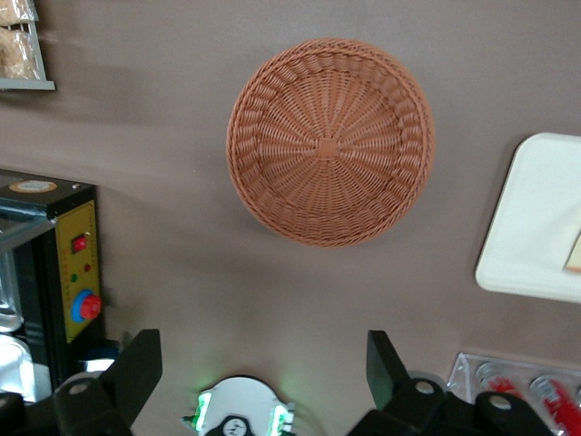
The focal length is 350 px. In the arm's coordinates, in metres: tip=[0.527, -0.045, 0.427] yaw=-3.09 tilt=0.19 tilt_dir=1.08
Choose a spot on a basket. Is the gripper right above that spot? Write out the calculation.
Basket: pixel (329, 140)
Going straight down, the gripper lands at: (308, 172)
Gap right in the image ≈ 0.032 m
Gap up in the image ≈ 0.049 m
Image right, in the arm's axes = (cos(yaw), sin(yaw)) = (cos(-3.09), sin(-3.09)) = (-0.999, -0.052)
Image up, in the arm's axes = (-sin(yaw), cos(yaw)) = (0.052, -0.999)
Move = gap right * image right + gap up * image up = 0.032 * (-0.999, -0.052) + 0.049 * (0.052, -0.999) = (-0.029, -0.051) m
New position = tip + move = (0.527, -0.045) + (-0.029, -0.051) = (0.498, -0.096) m
Length of the move = sqrt((-0.029)^2 + (-0.051)^2) = 0.059 m
Lined up (within 0.02 m)? 0.059 >= 0.02, so no
